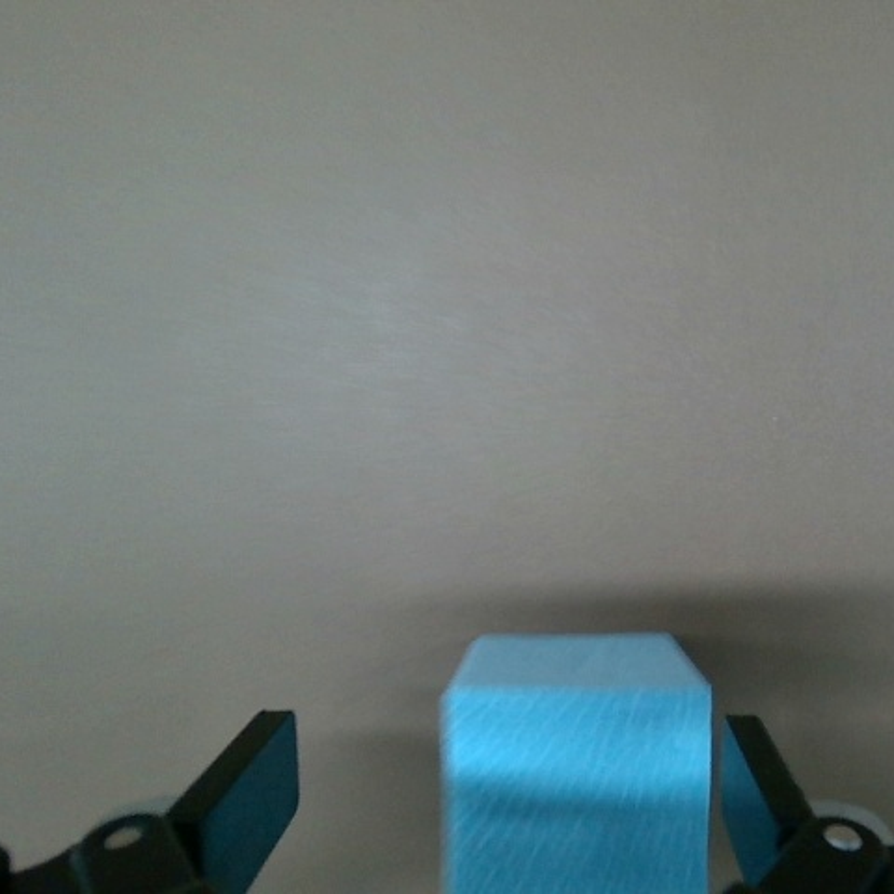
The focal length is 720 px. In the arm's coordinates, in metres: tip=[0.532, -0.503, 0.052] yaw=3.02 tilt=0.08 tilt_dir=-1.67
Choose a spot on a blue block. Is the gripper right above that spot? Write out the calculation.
Blue block: at (578, 764)
Spot straight below the gripper: (511, 727)
Gap right in the picture ≈ 0.015 m
Gap up in the picture ≈ 0.002 m
Picture right, in the arm's axes = (cos(yaw), sin(yaw)) = (cos(3.02), sin(3.02)) = (-0.993, 0.121)
Picture up, in the arm's axes = (-sin(yaw), cos(yaw)) = (-0.121, -0.993)
Move = gap right * picture right + gap up * picture up = 0.015 * (-0.993, 0.121) + 0.002 * (-0.121, -0.993) = (-0.015, 0.000) m
New position = tip + move = (0.532, -0.503) + (-0.015, 0.000) = (0.517, -0.503) m
Length of the move = sqrt((-0.015)^2 + 0.000^2) = 0.015 m
Lined up (within 0.02 m)? 0.015 < 0.02, so yes
